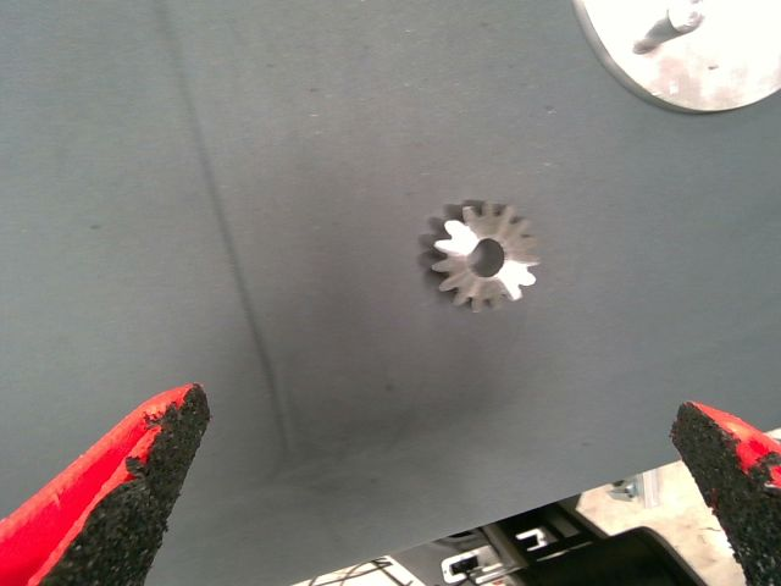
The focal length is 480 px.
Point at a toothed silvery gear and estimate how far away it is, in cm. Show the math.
Position in the image: (494, 231)
Edge pixels: (468, 207), (497, 305)
Size in the image = √((497 − 468)² + (305 − 207)²) = 102 px
True size ≈ 3.8 cm
Distance from the camera = focal length × true size / size in the image = 480 × 3.8 / 102 = 17.9 cm
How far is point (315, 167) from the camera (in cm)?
17.4
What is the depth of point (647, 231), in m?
0.208
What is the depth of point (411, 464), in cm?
20.7
